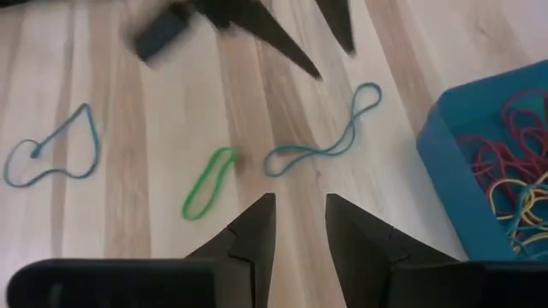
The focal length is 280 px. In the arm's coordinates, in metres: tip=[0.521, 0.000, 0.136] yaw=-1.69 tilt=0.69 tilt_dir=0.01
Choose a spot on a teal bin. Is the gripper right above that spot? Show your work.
Teal bin: at (465, 112)
Spot straight below the gripper: (303, 229)
Gap right in the picture ≈ 0.143 m
Gap up in the picture ≈ 0.095 m
Picture right, in the arm's axes = (cos(yaw), sin(yaw)) = (cos(-1.69), sin(-1.69)) = (-0.119, -0.993)
Picture up, in the arm's axes = (-sin(yaw), cos(yaw)) = (0.993, -0.119)
Move = gap right · picture right + gap up · picture up = 0.143 · (-0.119, -0.993) + 0.095 · (0.993, -0.119) = (0.077, -0.153) m
Target = tip + move = (0.521, 0.000) + (0.077, -0.153) = (0.598, -0.153) m
Length of the move = √(0.077² + (-0.153)²) = 0.171 m
Lined up (within 0.02 m)? 0.171 ≥ 0.02, so no
